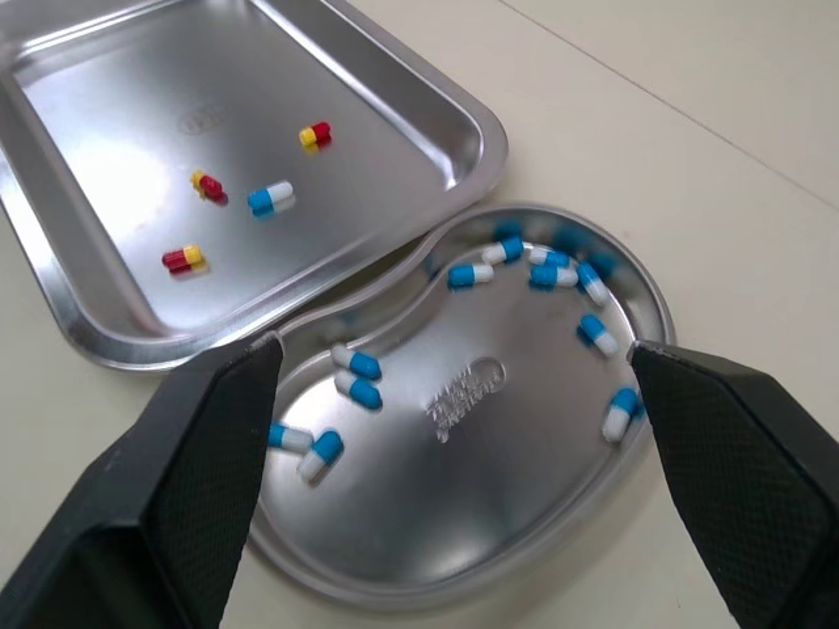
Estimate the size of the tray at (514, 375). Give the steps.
True size: about 18.0 cm
Endpoints: (255, 540), (654, 286)
Apparent size = sqrt((654 - 255)^2 + (540 - 286)^2) = 473 px
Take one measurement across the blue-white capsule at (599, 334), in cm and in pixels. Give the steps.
True size: about 2.0 cm
Endpoints: (583, 317), (617, 353)
Apparent size = sqrt((617 - 583)^2 + (353 - 317)^2) = 50 px
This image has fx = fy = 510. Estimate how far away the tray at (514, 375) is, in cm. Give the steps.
Distance from the camera = focal length * true size / apparent size = 510 * 18.0 / 473 = 19.4 cm
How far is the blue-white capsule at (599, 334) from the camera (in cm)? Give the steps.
Distance from the camera = focal length * true size / apparent size = 510 * 2.0 / 50 = 20.4 cm
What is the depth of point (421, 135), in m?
0.28
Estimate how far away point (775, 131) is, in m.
0.28
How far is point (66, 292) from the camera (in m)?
0.20
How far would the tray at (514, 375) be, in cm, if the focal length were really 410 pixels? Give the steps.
Distance from the camera = focal length * true size / apparent size = 410 * 18.0 / 473 = 15.6 cm
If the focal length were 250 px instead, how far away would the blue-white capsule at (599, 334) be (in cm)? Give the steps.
Distance from the camera = focal length * true size / apparent size = 250 * 2.0 / 50 = 10.0 cm
